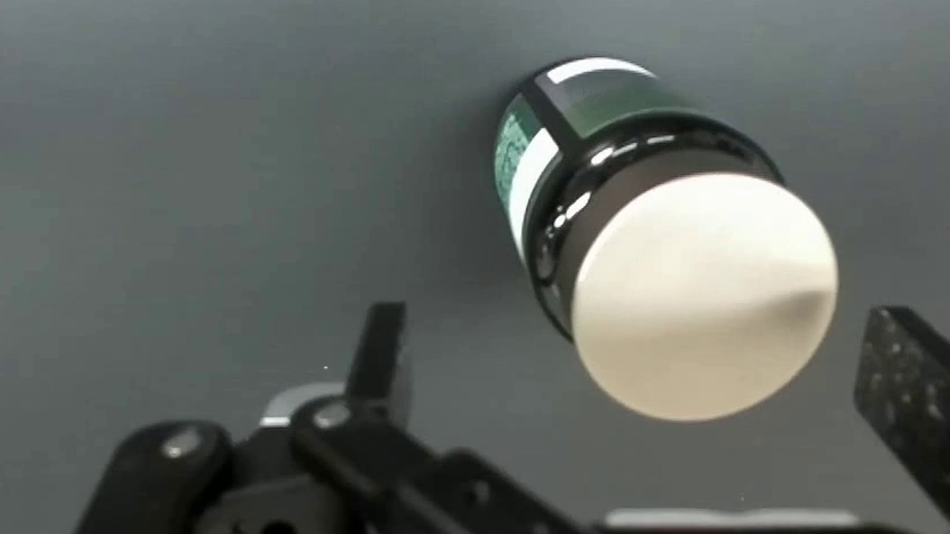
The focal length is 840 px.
Which way should the round cap seen at x=710, y=277 slide to reach the nearer side edge of the photo, right or left?

right

Moving the round cap seen at x=710, y=277 which way, right or left, would make it less off-centre in the picture?

left

If the camera had to face the bottle seen at x=675, y=248 squarely, which way would it rotate, left or right?

right

